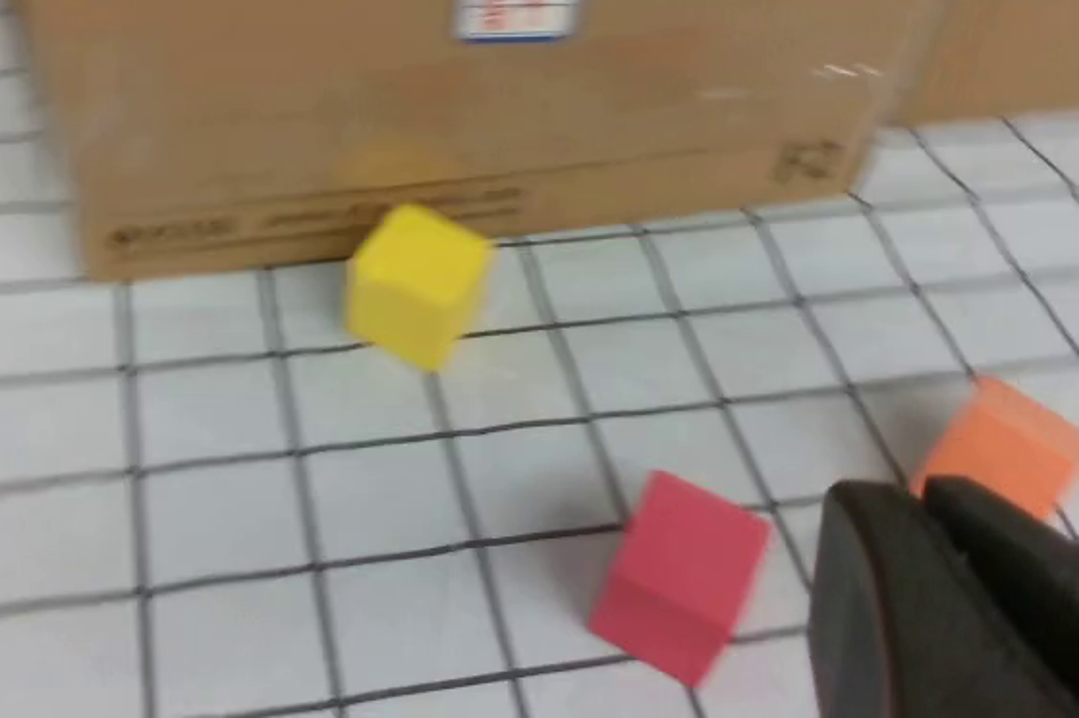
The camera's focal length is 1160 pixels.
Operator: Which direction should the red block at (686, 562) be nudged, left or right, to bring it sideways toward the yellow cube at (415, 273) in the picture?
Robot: Left.
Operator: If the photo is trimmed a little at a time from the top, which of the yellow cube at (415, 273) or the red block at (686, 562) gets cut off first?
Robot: The yellow cube.
